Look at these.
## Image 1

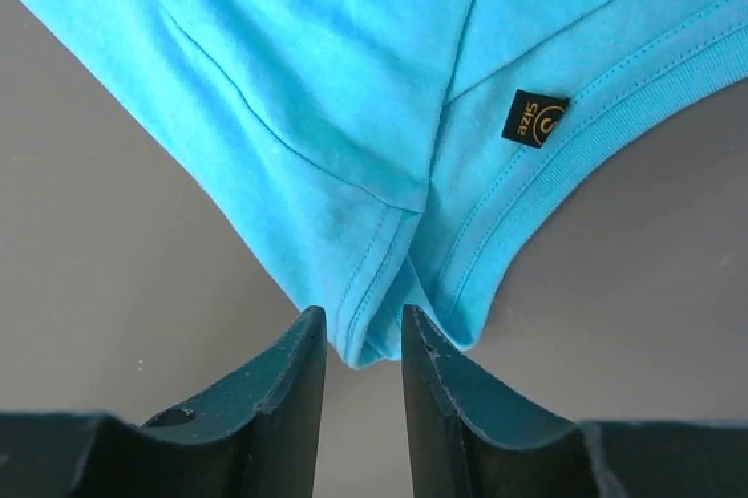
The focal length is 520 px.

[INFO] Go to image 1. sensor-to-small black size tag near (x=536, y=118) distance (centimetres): 16.2
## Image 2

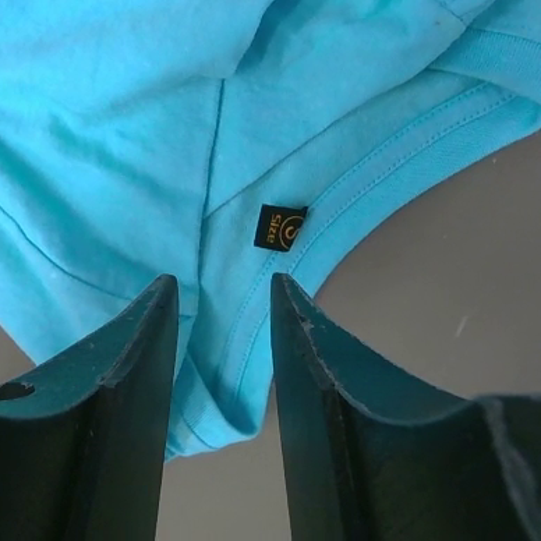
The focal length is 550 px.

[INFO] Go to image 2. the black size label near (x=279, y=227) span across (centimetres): 1.5
